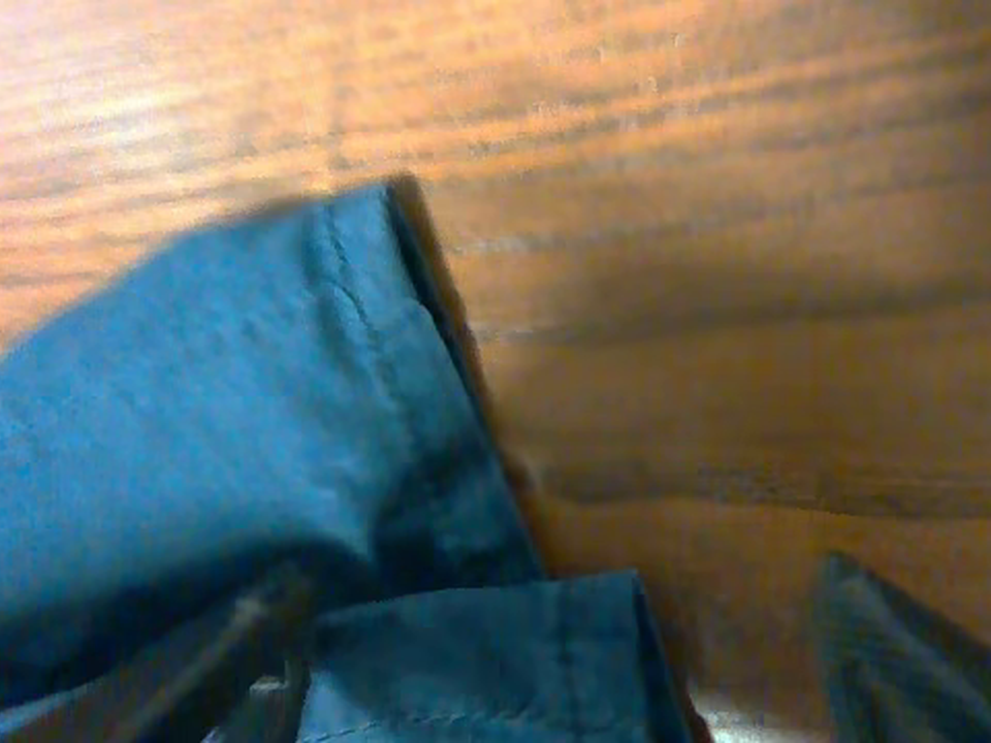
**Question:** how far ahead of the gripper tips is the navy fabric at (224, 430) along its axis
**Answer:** About 44 millimeters.

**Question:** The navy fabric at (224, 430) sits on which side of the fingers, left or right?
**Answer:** Left.

